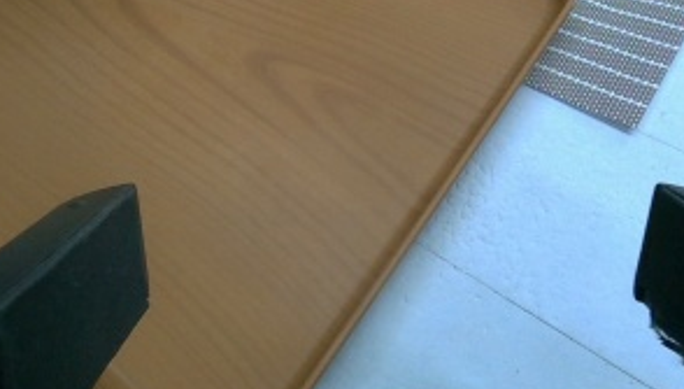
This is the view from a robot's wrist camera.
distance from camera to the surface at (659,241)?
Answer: The surface at (659,241) sits about 88mm away.
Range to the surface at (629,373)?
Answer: Around 166mm.
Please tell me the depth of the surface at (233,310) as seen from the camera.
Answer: About 182mm from the camera.
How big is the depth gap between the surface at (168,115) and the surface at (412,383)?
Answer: 54mm, approximately.
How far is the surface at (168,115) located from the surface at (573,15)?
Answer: Around 195mm, point to point.
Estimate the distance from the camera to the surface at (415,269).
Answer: Close to 188mm.
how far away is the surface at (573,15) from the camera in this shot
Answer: Maybe 236mm.
